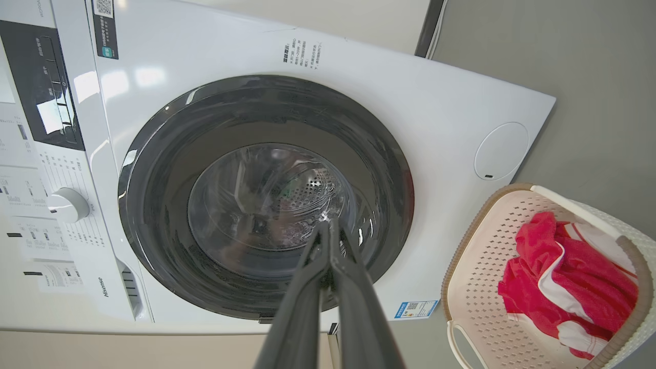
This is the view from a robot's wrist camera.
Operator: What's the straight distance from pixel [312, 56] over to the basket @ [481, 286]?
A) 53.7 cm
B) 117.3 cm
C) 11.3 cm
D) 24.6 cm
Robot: A
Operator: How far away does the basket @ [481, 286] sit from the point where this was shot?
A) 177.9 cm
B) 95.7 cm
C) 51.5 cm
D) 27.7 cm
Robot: C
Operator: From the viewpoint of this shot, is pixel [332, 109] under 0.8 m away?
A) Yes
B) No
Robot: A
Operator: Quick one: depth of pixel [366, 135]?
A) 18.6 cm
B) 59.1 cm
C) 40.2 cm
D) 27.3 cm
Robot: C
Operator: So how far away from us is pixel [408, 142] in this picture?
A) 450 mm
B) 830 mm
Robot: A
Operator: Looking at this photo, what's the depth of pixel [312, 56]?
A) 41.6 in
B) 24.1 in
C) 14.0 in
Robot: C
